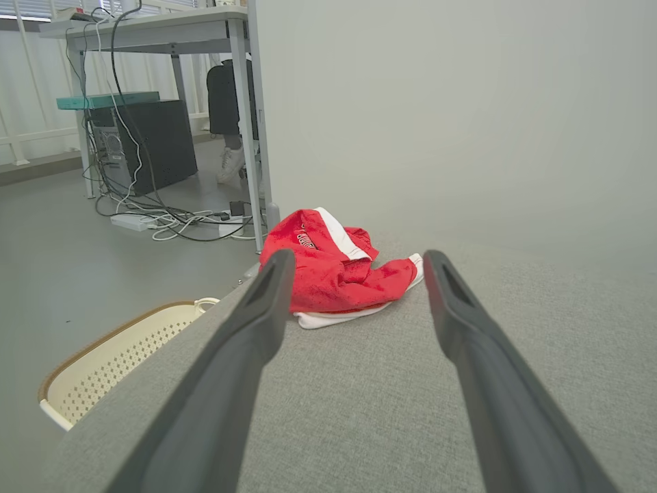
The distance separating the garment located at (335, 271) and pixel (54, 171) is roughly 3314 millimeters.
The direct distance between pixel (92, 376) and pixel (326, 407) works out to 640 millimeters.
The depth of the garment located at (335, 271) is 327 millimeters.
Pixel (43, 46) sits 2524 millimeters from the camera.
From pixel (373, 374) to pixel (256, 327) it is 223 millimeters.
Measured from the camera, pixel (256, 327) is 77 millimeters away.
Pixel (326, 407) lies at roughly 256 millimeters from the camera.
